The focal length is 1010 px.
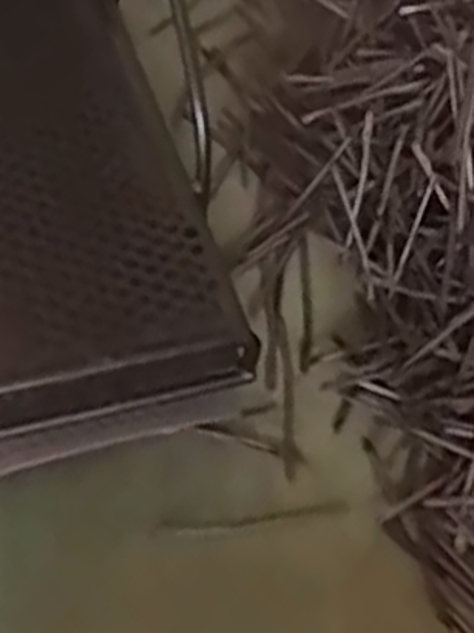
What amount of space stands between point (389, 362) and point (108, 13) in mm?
280

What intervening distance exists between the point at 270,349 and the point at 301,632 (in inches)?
6.02

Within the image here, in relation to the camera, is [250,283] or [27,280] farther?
[250,283]

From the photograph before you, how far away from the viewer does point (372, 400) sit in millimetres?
550

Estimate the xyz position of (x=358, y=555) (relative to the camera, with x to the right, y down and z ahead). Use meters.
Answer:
(0.060, 0.116, 0.514)

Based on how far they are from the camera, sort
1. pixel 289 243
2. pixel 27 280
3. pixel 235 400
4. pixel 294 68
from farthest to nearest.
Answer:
pixel 294 68 → pixel 289 243 → pixel 235 400 → pixel 27 280

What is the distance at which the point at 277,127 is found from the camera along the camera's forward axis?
0.65m

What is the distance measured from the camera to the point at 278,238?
607mm

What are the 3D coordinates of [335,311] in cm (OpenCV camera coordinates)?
(5.7, -0.3, 59.0)

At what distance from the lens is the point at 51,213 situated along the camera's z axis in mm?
516

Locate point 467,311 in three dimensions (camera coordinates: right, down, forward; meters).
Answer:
(0.124, -0.003, 0.550)

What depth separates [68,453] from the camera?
51.2 centimetres

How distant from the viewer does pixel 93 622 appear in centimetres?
48.4

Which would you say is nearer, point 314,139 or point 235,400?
point 235,400

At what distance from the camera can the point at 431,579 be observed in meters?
0.50

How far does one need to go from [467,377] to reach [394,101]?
0.631ft

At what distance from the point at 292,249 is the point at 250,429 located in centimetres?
12.2

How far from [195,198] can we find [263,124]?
14.1 centimetres

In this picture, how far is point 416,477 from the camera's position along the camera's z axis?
537 millimetres

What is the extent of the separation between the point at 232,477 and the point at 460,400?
0.407 ft

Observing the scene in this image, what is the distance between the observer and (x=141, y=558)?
503 mm

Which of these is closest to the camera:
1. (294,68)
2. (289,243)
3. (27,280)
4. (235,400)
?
(27,280)
